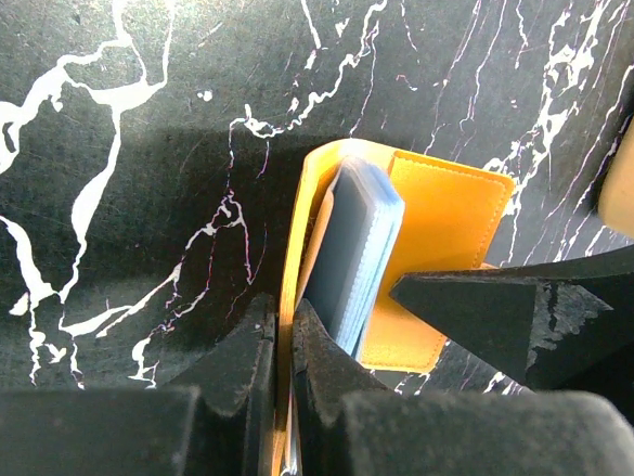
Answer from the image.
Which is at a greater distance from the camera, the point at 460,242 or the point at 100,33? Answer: The point at 460,242.
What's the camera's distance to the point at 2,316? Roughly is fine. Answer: 131 mm.
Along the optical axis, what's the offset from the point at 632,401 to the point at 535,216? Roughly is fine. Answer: 139 mm.
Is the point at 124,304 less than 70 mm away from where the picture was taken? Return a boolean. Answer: False
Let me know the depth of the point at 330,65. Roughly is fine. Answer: 161 mm.
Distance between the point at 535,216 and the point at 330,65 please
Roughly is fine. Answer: 198 mm.
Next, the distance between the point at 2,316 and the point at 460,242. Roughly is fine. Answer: 174 mm.
